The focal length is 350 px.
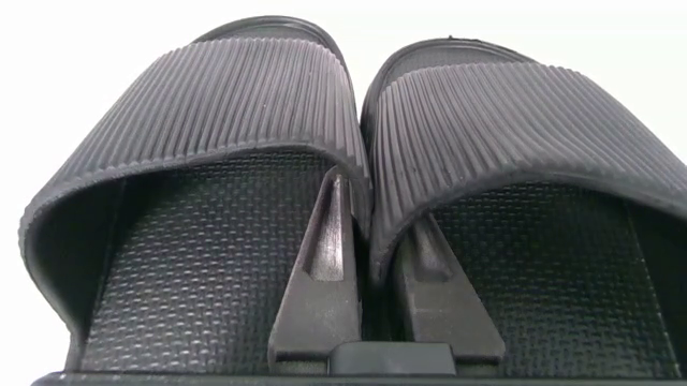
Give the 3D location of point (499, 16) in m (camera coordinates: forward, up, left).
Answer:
(0.231, 0.117, -0.106)

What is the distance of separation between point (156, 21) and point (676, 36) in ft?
1.182

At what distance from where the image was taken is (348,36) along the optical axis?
241 millimetres

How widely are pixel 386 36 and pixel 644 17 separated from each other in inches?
6.39

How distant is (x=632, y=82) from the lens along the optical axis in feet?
0.737

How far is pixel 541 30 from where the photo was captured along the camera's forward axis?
0.233m

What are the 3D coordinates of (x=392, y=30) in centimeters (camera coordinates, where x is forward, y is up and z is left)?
(24.3, 11.3, -3.6)

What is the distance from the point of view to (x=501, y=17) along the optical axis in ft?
0.759

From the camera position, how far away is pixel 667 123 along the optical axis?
0.214m

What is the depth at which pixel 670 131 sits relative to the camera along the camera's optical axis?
21.2cm

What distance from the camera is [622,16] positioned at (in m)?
0.220

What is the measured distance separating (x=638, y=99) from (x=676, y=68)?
36 mm

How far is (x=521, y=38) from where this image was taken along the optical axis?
24.0 cm

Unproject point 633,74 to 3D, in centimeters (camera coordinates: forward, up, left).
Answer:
(22.7, 7.7, -19.3)

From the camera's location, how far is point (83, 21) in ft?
0.891
